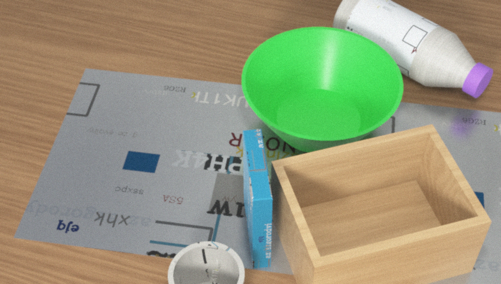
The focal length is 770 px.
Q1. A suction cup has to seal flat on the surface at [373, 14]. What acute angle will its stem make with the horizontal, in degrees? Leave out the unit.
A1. 61

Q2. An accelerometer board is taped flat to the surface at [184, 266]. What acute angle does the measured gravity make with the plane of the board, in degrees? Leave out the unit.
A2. 4

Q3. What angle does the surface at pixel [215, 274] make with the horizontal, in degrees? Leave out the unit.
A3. 75

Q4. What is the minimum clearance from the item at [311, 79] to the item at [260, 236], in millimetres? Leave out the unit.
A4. 36

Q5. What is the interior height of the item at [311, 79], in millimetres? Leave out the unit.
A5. 50

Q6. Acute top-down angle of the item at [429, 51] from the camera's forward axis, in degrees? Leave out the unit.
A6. 48

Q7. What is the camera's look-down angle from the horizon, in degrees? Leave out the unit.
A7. 49

